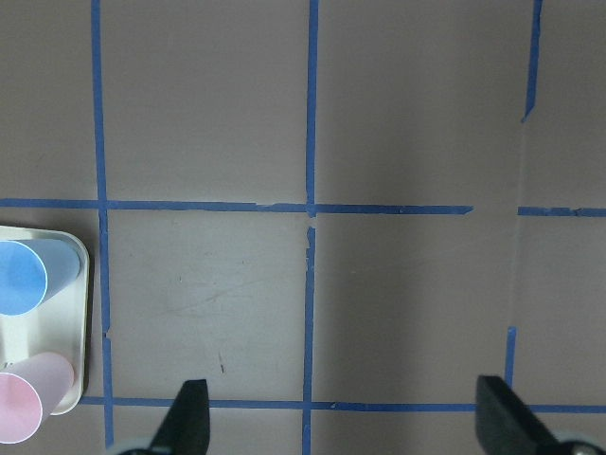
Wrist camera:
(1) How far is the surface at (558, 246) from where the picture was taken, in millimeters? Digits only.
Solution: 510
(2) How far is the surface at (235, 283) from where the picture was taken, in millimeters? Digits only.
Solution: 517
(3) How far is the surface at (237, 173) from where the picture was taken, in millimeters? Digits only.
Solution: 502
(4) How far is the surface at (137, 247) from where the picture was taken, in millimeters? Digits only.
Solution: 512
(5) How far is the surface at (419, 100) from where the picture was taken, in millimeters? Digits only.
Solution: 492
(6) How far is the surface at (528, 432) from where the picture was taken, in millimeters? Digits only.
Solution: 112
